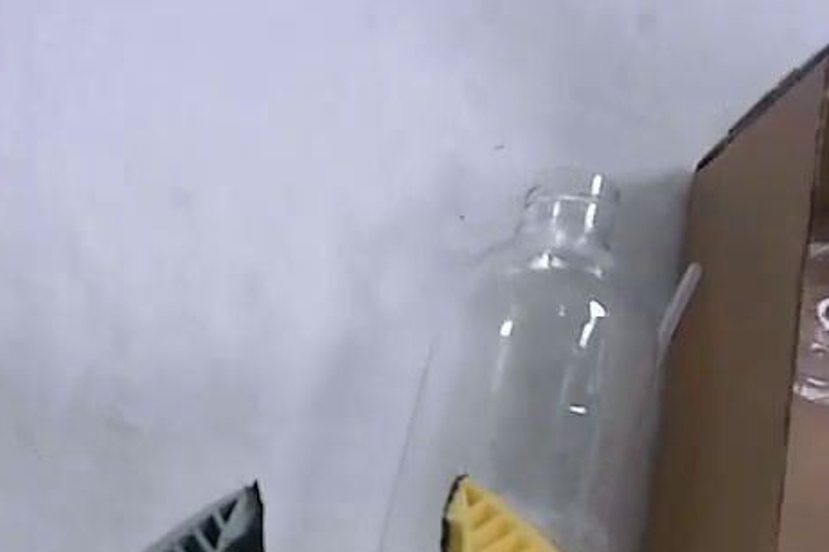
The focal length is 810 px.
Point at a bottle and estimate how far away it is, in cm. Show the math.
Location: (538, 380)
Edge pixels: (407, 440), (643, 500)
Size in the image = √((643 − 407)² + (500 − 440)²) = 244 px
Physical size ≈ 5.3 cm
Depth = focal length × physical size ÷ size in the image = 810 × 5.3 ÷ 244 = 17.6 cm
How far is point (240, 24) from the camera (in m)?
0.194
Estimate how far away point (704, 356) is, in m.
0.168
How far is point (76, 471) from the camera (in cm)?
17.0
